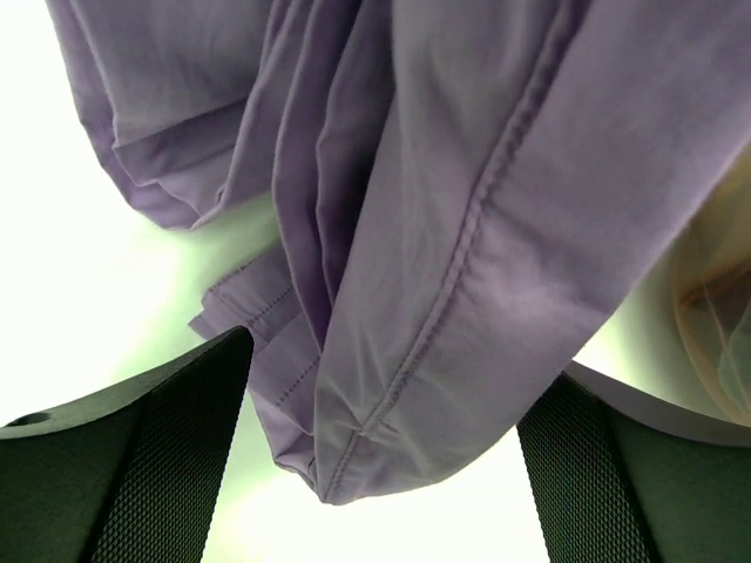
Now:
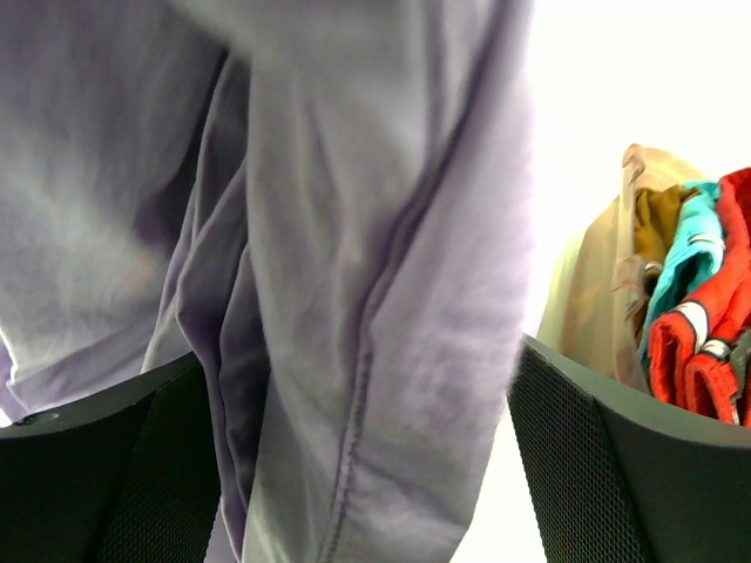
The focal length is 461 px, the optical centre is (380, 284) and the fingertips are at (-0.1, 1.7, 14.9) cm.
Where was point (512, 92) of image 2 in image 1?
out of view
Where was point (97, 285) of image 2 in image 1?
[195, 18]
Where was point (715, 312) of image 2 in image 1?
out of view
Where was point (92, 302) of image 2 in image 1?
[188, 43]
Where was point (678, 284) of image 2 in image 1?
out of view
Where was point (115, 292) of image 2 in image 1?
[214, 36]
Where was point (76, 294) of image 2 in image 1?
[172, 24]
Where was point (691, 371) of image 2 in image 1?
out of view
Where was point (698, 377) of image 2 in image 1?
out of view
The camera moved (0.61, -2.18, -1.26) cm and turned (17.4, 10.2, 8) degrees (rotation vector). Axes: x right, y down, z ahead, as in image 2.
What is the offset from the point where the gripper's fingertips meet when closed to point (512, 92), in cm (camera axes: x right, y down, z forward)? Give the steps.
Match in image 1: out of view, so can't triangulate
Depth by eye ~ 6.5 cm
Right of the camera = (x - centre x) * depth / focal length = (512 - 380) * 6.5 / 461 = 1.9 cm
Down from the camera = (y - centre y) * depth / focal length = (92 - 284) * 6.5 / 461 = -2.7 cm
From the fingertips = (right, down, depth) - fingertips = (1.9, -2.7, 6.5) - (-0.1, 1.7, 14.9) = (2.0, -4.4, -8.4) cm
Would closing now pinch that exact spot? no
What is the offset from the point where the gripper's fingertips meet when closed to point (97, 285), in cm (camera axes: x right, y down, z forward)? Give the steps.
Match in image 1: (195, 18)
Lens distortion: small
Corrected for the turn = (195, 18) rotated by (-17.4, -10.2, -8) degrees = (93, 197)
Parallax in y = 197 - 285 = -88 px
Pixels from centre = 197 - 284 = -87 px
Depth = (focal length * move down - pixels from centre * move ahead) / parallax = (461 * (-2.18) - (-87) * (-1.26)) / (-88) = (-1004.98 - 109.62) / (-88) = -1114.6 / (-88) = 12.7 cm
Right of the camera = (x - centre x) * depth / focal length = (97 - 380) * 12.7 / 461 = -7.8 cm
Down from the camera = (y - centre y) * depth / focal length = (285 - 284) * 12.7 / 461 = 0.0 cm
From the fingertips = (right, down, depth) - fingertips = (-7.8, 0.0, 12.7) - (-0.1, 1.7, 14.9) = (-7.7, -1.7, -2.2) cm
Would closing now pinch that exact spot? no
